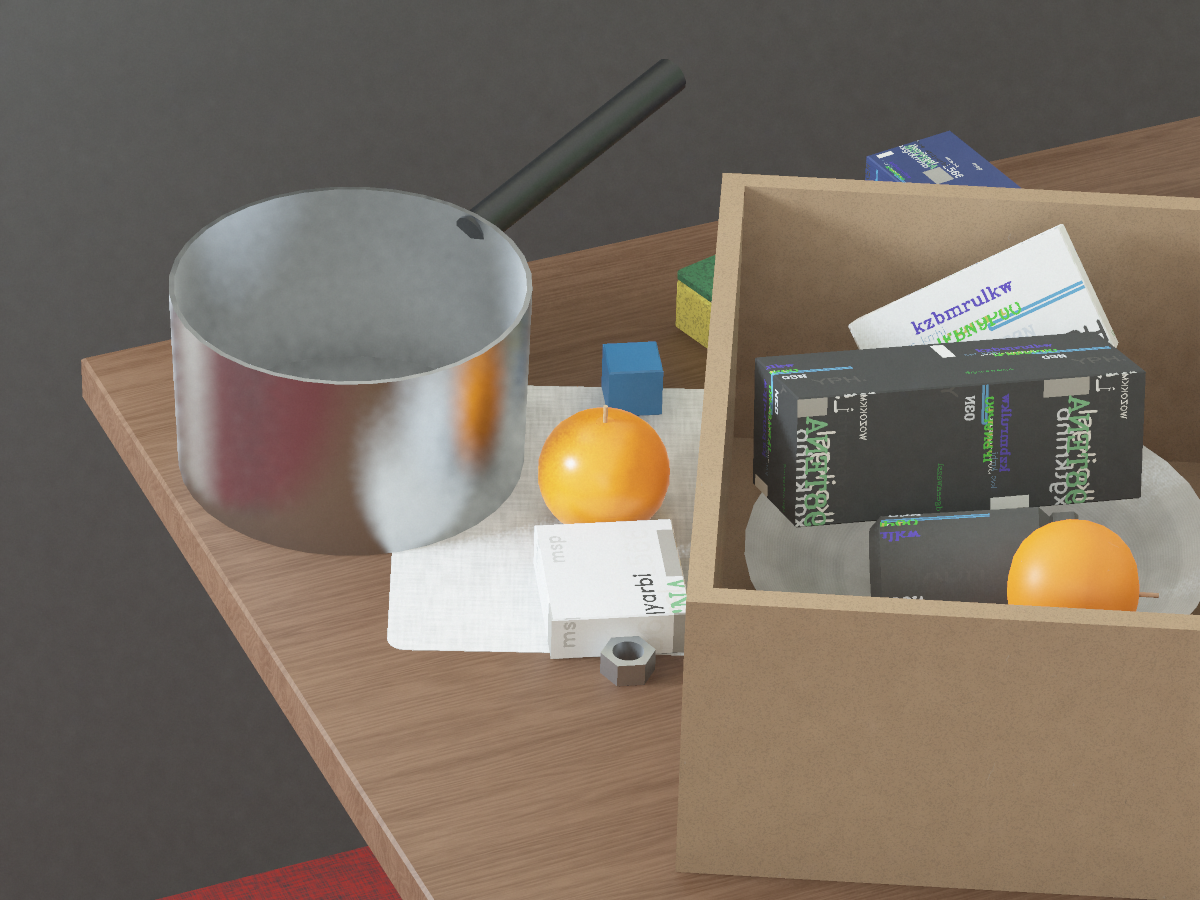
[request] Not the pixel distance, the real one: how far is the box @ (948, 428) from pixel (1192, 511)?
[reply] 0.18 m or so.
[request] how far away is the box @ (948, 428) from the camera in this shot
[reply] Roughly 2.85 m from the viewpoint.
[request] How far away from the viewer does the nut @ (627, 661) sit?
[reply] 2.92 m, roughly.
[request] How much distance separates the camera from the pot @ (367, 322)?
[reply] 3.16 m, roughly.
